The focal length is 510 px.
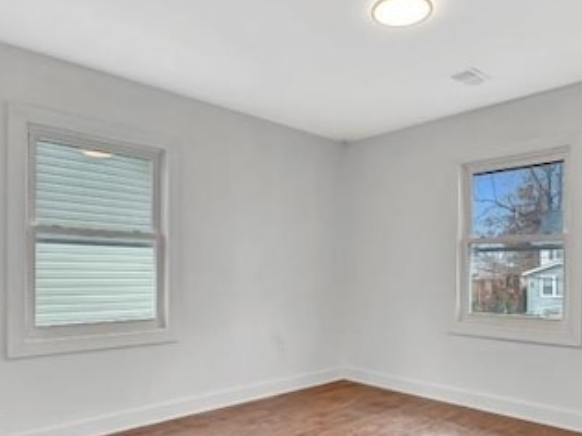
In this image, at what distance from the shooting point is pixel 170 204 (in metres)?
3.79

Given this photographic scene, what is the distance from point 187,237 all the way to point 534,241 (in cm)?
256

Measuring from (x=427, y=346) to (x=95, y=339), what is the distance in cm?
254

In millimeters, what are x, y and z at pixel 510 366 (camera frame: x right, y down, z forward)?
(1637, 1106, 3514)

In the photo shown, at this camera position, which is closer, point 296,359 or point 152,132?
point 152,132

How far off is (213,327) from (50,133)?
1.71 m

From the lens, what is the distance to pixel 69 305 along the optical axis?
334 cm

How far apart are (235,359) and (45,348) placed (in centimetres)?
141

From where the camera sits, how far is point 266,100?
398 centimetres

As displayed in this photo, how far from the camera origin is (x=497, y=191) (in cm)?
387

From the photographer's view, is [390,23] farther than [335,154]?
No

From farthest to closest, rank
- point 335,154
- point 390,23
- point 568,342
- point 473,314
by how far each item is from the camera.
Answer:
point 335,154 > point 473,314 > point 568,342 > point 390,23

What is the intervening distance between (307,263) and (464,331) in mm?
1547

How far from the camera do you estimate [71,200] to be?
342cm

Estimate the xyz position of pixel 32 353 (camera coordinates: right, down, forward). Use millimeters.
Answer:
(-1493, 810, 3086)

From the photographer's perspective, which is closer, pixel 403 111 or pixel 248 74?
pixel 248 74

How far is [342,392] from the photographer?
4272 mm

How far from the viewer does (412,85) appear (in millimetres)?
3561

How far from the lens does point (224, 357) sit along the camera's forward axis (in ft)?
13.1

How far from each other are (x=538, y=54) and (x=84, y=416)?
356 centimetres

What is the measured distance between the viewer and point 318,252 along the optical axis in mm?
4768

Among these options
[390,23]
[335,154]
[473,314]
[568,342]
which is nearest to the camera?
[390,23]

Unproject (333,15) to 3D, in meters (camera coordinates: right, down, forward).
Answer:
(0.23, -1.01, 2.68)
